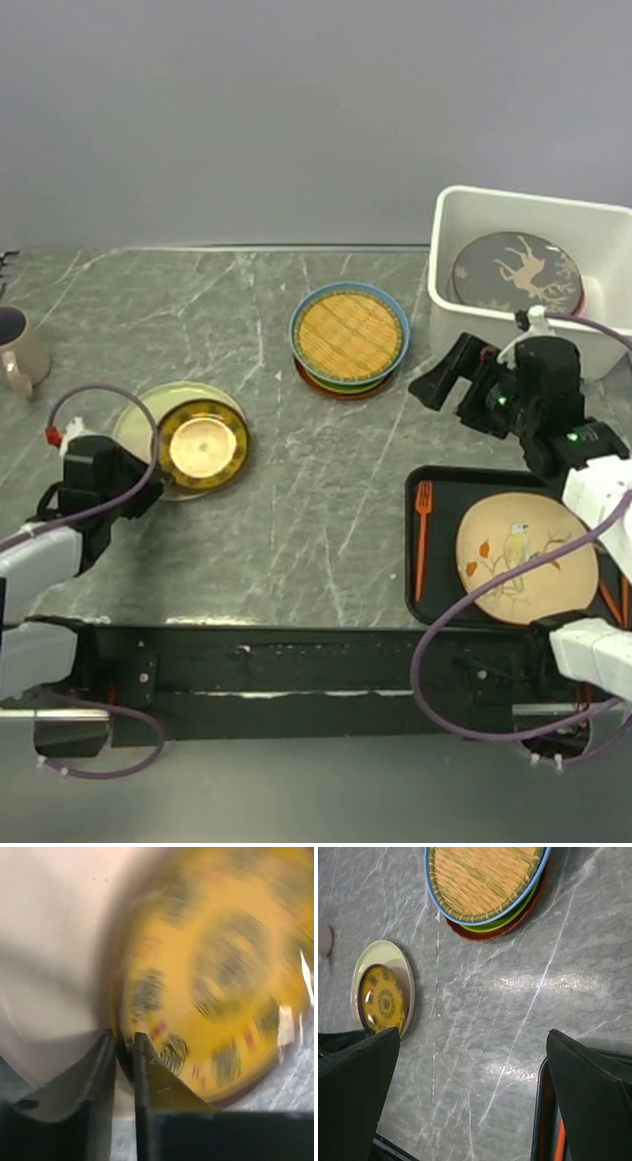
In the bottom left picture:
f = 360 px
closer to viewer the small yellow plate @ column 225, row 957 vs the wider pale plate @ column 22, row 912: wider pale plate
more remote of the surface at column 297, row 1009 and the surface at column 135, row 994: surface at column 297, row 1009
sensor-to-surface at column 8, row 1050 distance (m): 0.129
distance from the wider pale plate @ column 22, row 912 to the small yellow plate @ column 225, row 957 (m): 0.100
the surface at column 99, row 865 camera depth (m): 0.138
